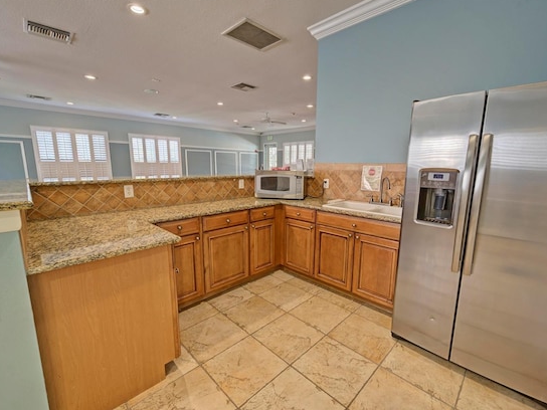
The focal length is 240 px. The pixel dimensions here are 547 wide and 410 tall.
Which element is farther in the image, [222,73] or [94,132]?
[94,132]

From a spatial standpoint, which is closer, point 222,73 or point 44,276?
point 44,276

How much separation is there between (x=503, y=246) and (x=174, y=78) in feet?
15.6

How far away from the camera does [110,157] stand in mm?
7313

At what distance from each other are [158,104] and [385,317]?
21.0 ft

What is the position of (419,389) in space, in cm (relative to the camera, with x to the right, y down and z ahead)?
(89, 111, 142)

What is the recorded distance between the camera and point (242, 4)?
2.21 metres

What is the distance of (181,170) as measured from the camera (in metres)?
9.08

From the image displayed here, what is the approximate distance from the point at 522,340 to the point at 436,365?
1.72 feet

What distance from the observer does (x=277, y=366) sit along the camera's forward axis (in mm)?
1600

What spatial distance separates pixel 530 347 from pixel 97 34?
179 inches

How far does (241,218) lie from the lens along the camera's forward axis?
2.50 metres

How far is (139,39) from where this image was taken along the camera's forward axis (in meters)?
2.87

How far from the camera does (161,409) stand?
1324 mm

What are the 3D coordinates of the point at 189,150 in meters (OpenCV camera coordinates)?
(-3.11, -2.05, 9.14)

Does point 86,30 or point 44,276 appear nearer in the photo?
point 44,276

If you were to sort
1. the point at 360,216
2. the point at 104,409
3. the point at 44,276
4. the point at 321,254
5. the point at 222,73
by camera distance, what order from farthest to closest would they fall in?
the point at 222,73, the point at 321,254, the point at 360,216, the point at 104,409, the point at 44,276

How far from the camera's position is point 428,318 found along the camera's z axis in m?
1.62

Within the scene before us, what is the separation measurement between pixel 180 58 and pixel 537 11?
362 cm

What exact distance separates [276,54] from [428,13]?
5.81 feet

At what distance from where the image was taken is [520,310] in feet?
4.23

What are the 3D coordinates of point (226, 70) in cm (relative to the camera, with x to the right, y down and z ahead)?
(-72, -209, 380)

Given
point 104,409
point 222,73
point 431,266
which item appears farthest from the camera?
point 222,73
